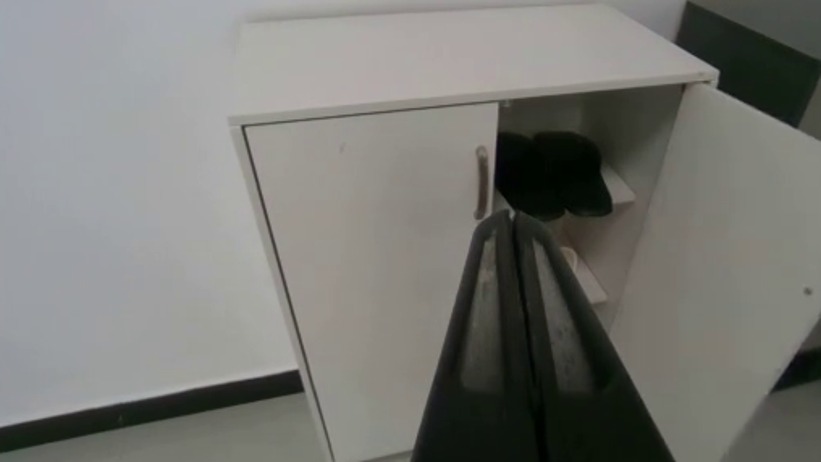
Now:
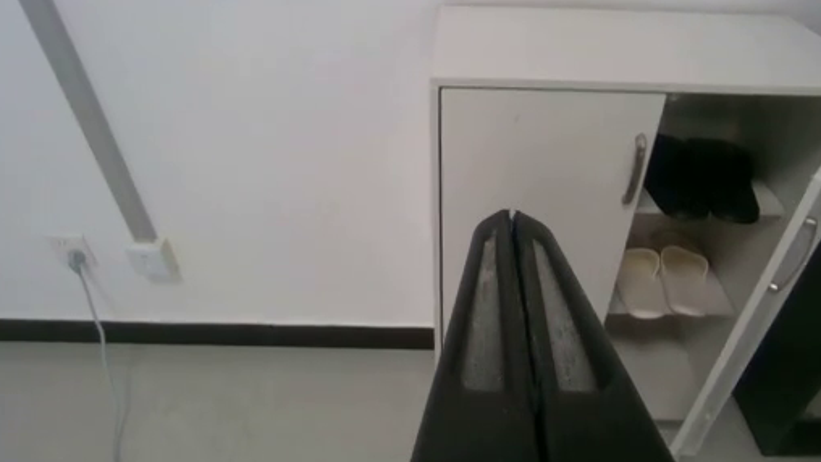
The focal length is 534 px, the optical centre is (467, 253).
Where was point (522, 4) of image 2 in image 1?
[338, 13]
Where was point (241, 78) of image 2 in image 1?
[7, 130]
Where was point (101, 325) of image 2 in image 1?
out of view
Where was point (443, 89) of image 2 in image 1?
[247, 127]
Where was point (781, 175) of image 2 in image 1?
[628, 161]
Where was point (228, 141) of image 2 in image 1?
[9, 207]
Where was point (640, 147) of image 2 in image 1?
[483, 158]
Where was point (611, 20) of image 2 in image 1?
[435, 24]
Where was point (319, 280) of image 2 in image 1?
[168, 343]
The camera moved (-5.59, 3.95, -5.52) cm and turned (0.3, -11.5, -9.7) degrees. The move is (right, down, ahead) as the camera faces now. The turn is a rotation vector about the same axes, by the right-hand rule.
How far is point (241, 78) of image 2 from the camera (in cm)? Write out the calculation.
Match in image 1: (7, 130)
Lens distortion: small
With the camera's turn undone = (7, 130) rotated by (-0.3, 11.5, 9.7) degrees = (190, 91)
Parallax in x = 190 − 241 = -51 px
Pixels from centre = 190 − 467 = -277 px
Depth = (focal length × move right − pixels from centre × move ahead) ÷ parallax = (534 × (-5.59) − (-277) × (-5.52)) ÷ (-51) = (-2985.06 − 1529.04) ÷ (-51) = -4514.1 ÷ (-51) = 88.5 cm
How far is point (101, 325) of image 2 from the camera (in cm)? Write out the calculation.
Match in image 1: out of view, so can't triangulate
Depth by eye ≈ 123.6 cm
